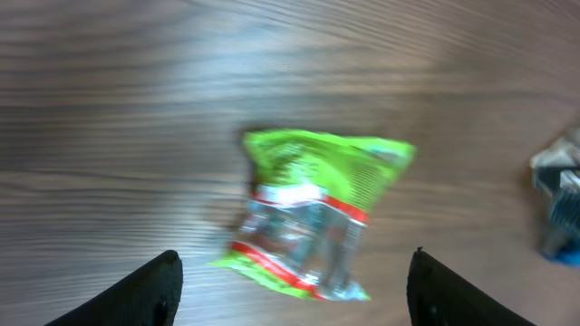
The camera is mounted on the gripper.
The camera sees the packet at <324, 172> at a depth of 9.0 inches.
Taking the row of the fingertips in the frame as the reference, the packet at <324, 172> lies above it.
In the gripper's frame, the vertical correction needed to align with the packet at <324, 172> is 1.3 inches down.
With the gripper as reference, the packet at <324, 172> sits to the right.
